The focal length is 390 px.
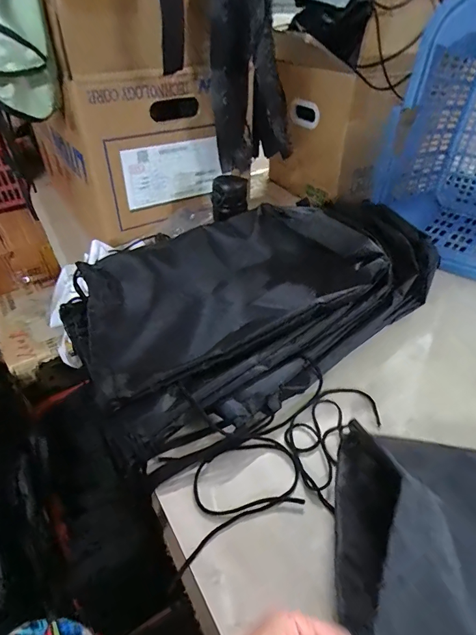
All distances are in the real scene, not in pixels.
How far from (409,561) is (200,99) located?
67.0cm

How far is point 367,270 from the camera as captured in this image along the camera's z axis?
1.692 ft

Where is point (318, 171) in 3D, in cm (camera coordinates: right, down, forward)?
(18.6, -33.6, 88.6)

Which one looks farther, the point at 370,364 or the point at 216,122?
the point at 216,122

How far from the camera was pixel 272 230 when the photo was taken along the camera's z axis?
0.62 m

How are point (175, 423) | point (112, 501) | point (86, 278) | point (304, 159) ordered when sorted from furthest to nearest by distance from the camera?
point (304, 159), point (112, 501), point (86, 278), point (175, 423)

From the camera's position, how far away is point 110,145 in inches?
24.10

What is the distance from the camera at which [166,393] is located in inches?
17.22

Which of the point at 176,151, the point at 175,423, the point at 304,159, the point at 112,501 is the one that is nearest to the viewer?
the point at 175,423

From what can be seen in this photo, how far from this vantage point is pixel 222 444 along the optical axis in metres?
0.43

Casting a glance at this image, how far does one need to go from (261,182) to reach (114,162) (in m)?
0.54

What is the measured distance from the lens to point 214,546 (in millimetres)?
355

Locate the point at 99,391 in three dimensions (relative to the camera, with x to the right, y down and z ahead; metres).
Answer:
(-0.157, 0.084, 0.439)

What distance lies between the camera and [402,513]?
28.0 centimetres

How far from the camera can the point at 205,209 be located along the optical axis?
73.5 centimetres

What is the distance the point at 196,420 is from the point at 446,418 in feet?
1.00

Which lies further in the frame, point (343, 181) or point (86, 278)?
point (343, 181)

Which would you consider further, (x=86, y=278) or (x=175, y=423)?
(x=86, y=278)

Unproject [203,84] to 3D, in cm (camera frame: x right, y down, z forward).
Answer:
(-5.6, -37.5, 62.2)

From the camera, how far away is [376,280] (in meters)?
0.51

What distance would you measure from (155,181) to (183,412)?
43.2 cm

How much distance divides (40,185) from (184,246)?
695mm

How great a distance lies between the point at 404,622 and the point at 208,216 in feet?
2.15
